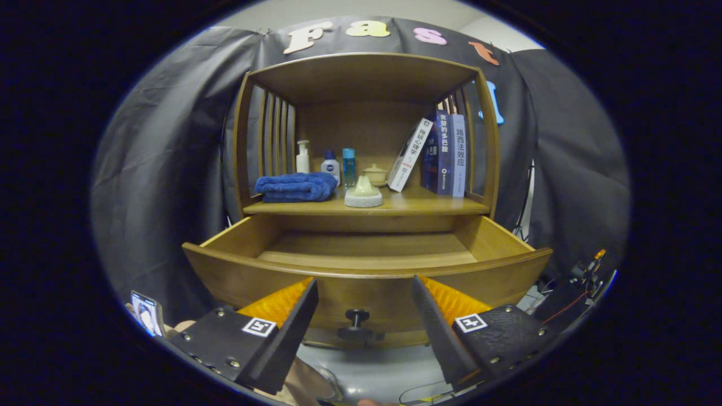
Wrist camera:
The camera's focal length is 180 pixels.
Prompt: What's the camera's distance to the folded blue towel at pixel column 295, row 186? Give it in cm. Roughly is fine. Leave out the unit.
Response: 38

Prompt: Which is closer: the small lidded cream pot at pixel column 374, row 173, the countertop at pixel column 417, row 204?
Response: countertop

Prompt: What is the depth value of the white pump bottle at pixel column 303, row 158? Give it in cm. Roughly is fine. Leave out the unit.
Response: 56

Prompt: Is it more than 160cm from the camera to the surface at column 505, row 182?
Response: No

